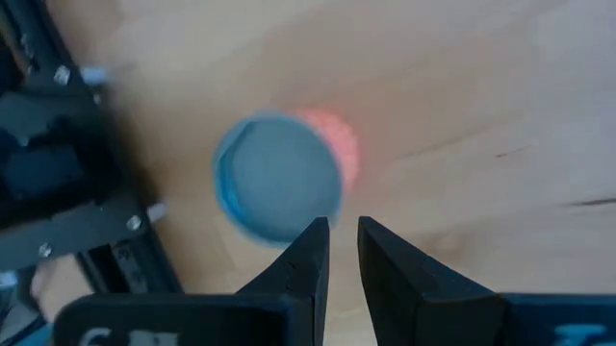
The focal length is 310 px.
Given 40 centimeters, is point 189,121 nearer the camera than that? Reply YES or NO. YES
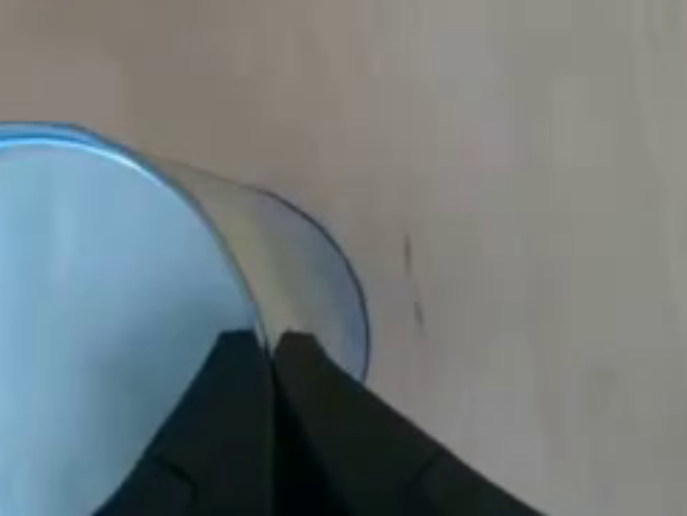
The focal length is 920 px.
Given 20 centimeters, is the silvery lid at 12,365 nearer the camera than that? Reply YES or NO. YES
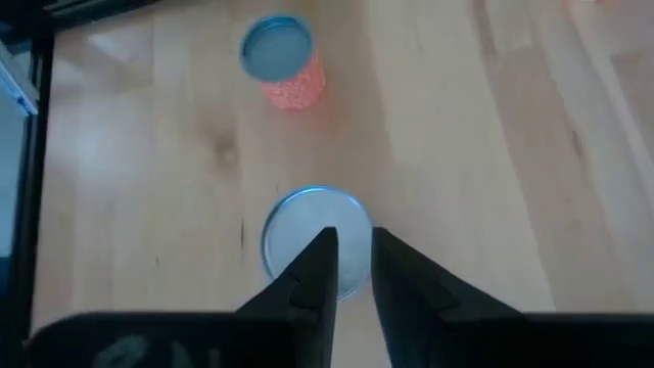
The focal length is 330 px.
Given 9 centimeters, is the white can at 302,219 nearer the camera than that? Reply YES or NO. NO
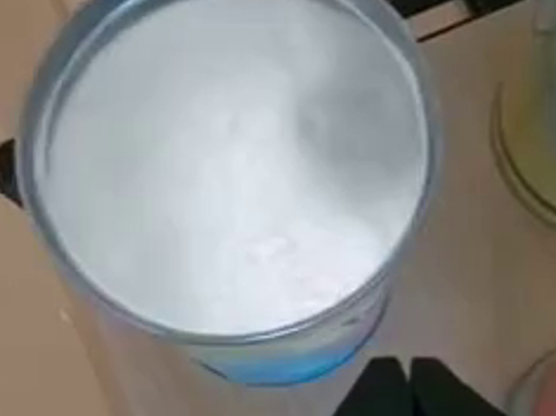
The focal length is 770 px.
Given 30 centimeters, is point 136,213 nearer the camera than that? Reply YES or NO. YES
